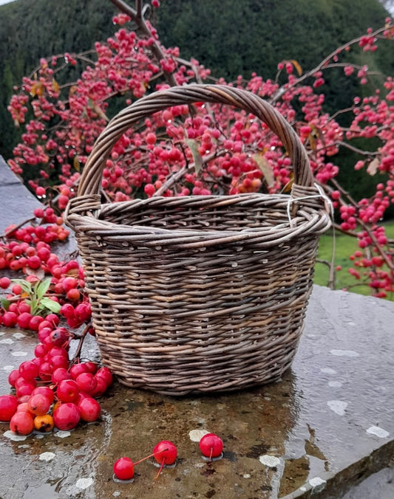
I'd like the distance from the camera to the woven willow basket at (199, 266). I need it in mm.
695 mm
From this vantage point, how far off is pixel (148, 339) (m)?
0.731 m
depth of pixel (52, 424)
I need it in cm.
71.0 cm
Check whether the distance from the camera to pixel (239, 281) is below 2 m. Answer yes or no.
Yes
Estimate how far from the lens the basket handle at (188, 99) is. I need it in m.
0.797 m
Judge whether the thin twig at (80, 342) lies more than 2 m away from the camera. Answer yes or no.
No
